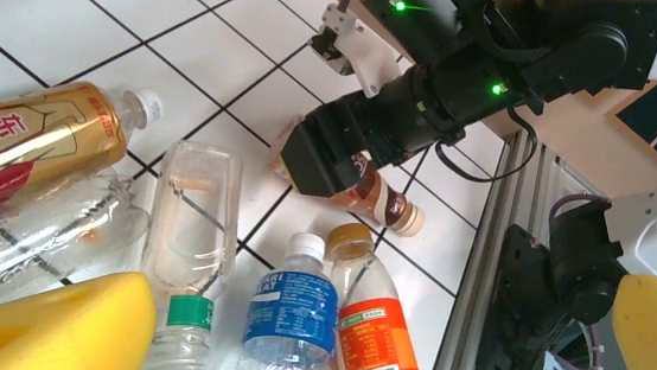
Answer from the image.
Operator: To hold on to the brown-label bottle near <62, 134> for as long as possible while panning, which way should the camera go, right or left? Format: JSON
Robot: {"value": "left"}
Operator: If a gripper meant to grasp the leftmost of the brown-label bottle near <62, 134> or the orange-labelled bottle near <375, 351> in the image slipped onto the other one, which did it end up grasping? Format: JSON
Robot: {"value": "the orange-labelled bottle"}
